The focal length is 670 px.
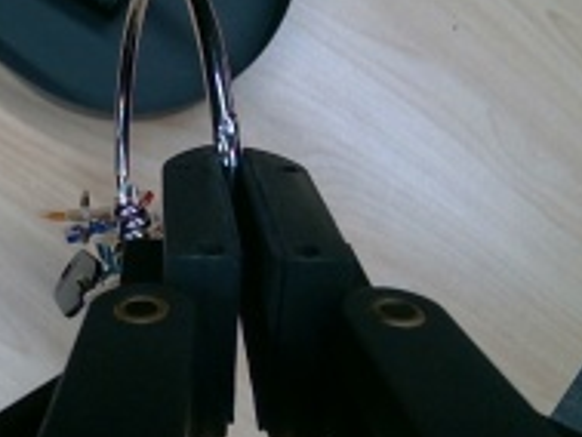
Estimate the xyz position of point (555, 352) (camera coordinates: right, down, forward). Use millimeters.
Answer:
(130, 67, 369)

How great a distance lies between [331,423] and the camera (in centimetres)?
8.2

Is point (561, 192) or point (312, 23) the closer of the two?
point (312, 23)

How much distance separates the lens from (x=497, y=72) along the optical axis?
35.9cm

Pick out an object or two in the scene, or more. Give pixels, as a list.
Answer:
- silver key ring (170,44)

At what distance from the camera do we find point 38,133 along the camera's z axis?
295mm

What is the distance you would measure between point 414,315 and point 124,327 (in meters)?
0.032

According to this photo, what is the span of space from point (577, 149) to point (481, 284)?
8.7 cm

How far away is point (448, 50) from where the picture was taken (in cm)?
35.1

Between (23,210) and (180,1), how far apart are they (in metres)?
0.123

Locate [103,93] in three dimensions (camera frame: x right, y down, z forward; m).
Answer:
(-0.088, -0.058, 0.301)

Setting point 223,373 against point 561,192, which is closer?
point 223,373

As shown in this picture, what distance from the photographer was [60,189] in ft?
0.979

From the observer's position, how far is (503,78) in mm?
360

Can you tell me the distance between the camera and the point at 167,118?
31.2 centimetres

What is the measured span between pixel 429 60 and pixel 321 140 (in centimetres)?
7.0

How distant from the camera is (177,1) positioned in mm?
309

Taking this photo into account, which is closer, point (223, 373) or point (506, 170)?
point (223, 373)
